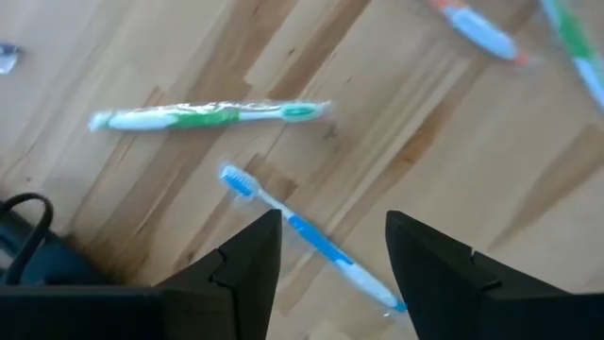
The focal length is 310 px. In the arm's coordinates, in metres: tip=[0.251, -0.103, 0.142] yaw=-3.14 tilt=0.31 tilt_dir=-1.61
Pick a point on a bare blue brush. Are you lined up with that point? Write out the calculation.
Bare blue brush: pixel (307, 235)
Going straight down, the gripper lands at: (315, 189)
Gap right in the image ≈ -0.006 m
Gap up in the image ≈ -0.037 m
Image right, in the arm's axes = (cos(yaw), sin(yaw)) = (cos(-3.14), sin(-3.14)) = (-1.000, -0.002)
Image up, in the arm's axes = (-sin(yaw), cos(yaw)) = (0.002, -1.000)
Move = gap right * image right + gap up * image up = -0.006 * (-1.000, -0.002) + (-0.037) * (0.002, -1.000) = (0.006, 0.037) m
New position = tip + move = (0.251, -0.103) + (0.006, 0.037) = (0.257, -0.066) m
Distance to move = sqrt(0.006^2 + 0.037^2) = 0.037 m
Lined up (within 0.02 m)? 0.037 >= 0.02, so no
